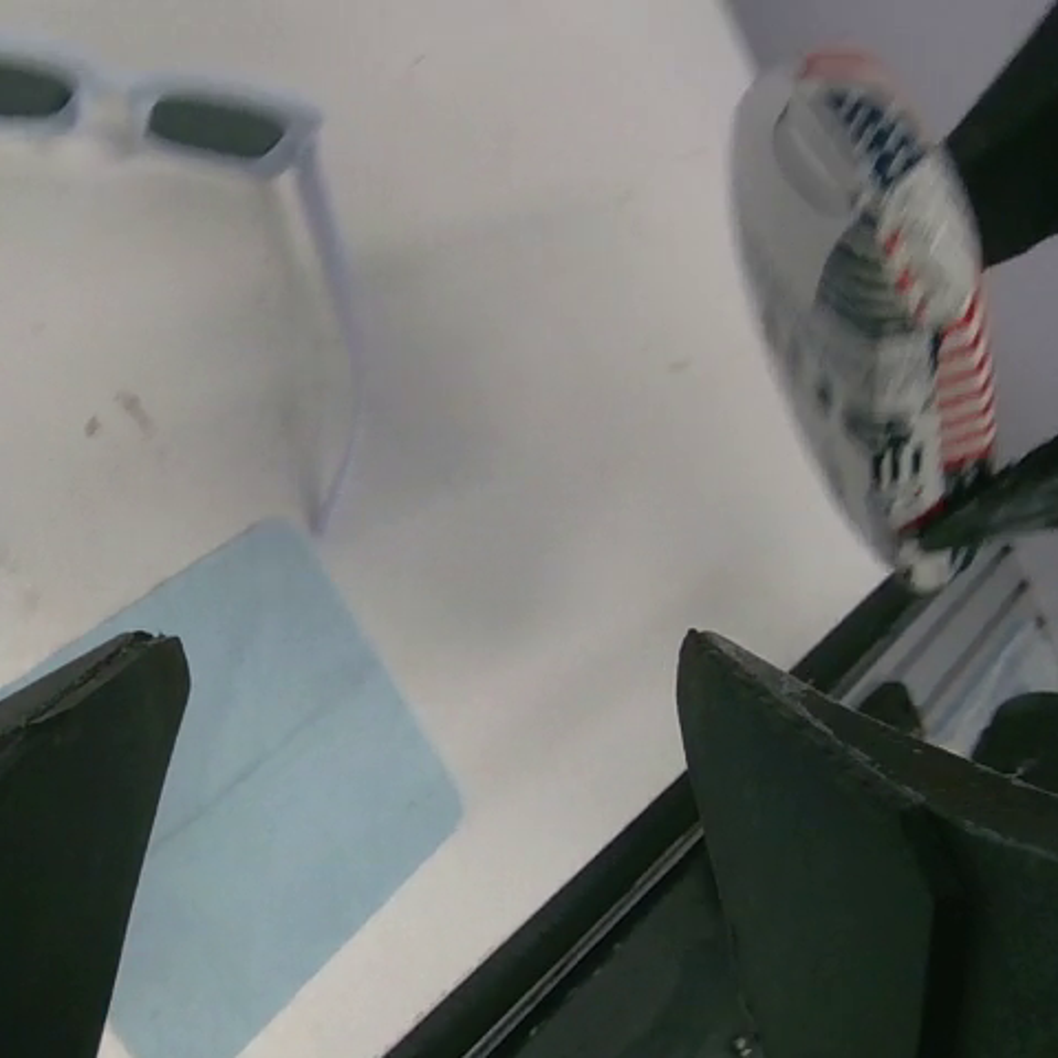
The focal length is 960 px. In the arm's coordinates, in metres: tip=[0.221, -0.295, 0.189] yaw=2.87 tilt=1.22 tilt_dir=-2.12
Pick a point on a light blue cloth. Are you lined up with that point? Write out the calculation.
Light blue cloth: at (311, 810)
Spot straight below the gripper: (82, 734)
Error right in the picture: about 0.079 m
Error up in the picture: about -0.022 m
Picture right, in the arm's axes = (cos(yaw), sin(yaw)) = (cos(2.87), sin(2.87)) = (-0.963, 0.268)
Picture up, in the arm's axes = (-sin(yaw), cos(yaw)) = (-0.268, -0.963)
Move = error right * picture right + error up * picture up = 0.079 * (-0.963, 0.268) + (-0.022) * (-0.268, -0.963) = (-0.070, 0.042) m
Target = tip + move = (0.221, -0.295) + (-0.070, 0.042) = (0.151, -0.253) m
Distance to move = sqrt((-0.070)^2 + 0.042^2) = 0.082 m
Lined up (within 0.02 m)? 0.082 >= 0.02, so no
